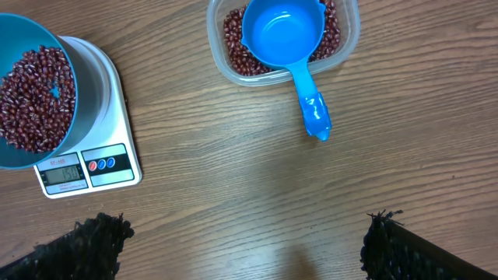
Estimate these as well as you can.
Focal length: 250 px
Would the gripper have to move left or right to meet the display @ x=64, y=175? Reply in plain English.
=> Confirmed: left.
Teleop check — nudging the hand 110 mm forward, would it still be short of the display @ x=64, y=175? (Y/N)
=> Y.
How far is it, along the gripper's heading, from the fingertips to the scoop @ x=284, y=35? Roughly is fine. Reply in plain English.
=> Roughly 261 mm ahead of the tips.
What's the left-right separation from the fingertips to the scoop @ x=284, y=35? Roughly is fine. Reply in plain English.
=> 44 mm to the right to line up with the scoop @ x=284, y=35.
